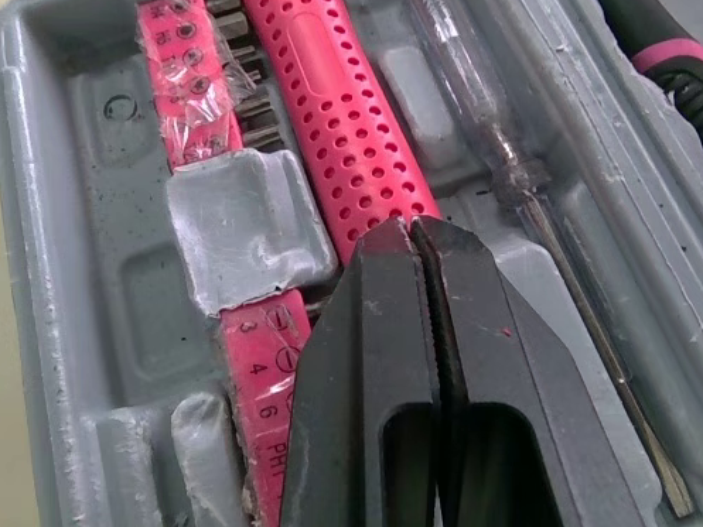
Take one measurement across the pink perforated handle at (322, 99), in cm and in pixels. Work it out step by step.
Actual size ≈ 2.0 cm
Opposite edges: (288, 115), (375, 77)
Size in the image = √((375 − 288)² + (115 − 77)²) = 95 px
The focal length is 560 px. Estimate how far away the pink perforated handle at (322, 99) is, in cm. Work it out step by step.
Distance = focal length × actual size / size in the image = 560 × 2.0 / 95 = 11.8 cm
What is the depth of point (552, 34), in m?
0.112
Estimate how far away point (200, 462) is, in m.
0.096
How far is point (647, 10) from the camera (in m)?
0.117
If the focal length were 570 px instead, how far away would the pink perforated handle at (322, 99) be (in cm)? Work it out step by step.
Distance = focal length × actual size / size in the image = 570 × 2.0 / 95 = 12.0 cm
